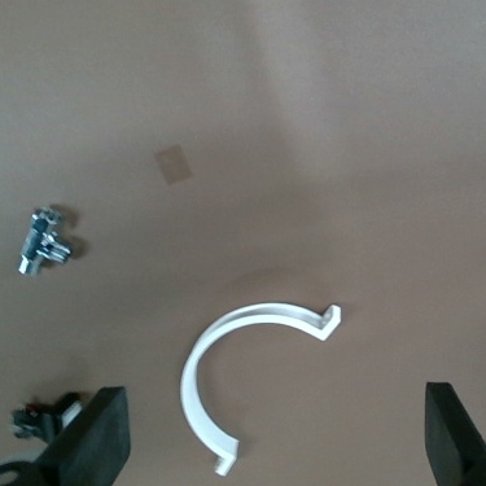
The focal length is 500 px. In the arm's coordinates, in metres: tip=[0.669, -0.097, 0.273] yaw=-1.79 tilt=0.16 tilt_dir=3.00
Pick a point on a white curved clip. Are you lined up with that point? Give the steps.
White curved clip: pixel (193, 388)
Spot straight below the gripper: (294, 195)
Gap right in the image ≈ -0.100 m
Gap up in the image ≈ -0.182 m
Image right, in the arm's axes = (cos(yaw), sin(yaw)) = (cos(-1.79), sin(-1.79)) = (-0.217, -0.976)
Image up, in the arm's axes = (-sin(yaw), cos(yaw)) = (0.976, -0.217)
Move = gap right · image right + gap up · image up = -0.100 · (-0.217, -0.976) + (-0.182) · (0.976, -0.217) = (-0.156, 0.137) m
Target = tip + move = (0.669, -0.097) + (-0.156, 0.137) = (0.513, 0.040) m
Length of the move = √((-0.156)² + 0.137²) = 0.208 m
Lined up (within 0.02 m)? 0.208 ≥ 0.02, so no
